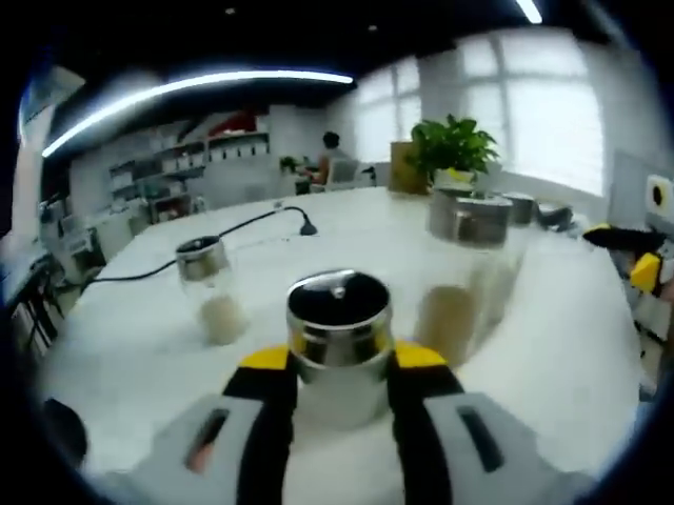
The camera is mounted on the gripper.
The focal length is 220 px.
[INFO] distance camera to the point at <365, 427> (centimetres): 9.9
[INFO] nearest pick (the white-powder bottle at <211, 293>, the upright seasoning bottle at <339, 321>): upright seasoning bottle
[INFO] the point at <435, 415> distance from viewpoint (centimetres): 5.2
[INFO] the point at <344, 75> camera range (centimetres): 304.0
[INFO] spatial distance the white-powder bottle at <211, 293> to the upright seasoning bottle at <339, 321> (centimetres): 12.6
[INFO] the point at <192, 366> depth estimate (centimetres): 13.3
